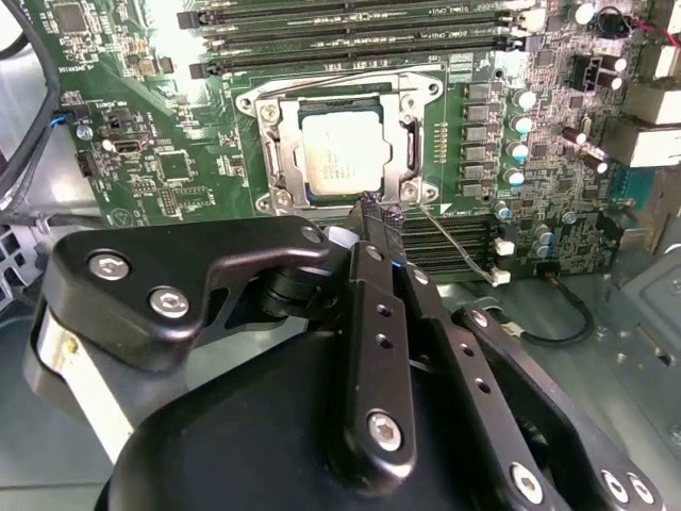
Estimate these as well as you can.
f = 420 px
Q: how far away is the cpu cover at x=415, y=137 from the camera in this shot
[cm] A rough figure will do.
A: 22 cm.
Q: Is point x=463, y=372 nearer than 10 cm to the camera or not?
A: Yes.
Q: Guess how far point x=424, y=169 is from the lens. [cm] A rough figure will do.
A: 23 cm.
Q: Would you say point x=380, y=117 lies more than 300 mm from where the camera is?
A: No.
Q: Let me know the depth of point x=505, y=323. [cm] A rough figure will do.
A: 24 cm.
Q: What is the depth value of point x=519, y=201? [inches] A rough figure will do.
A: 9 in.
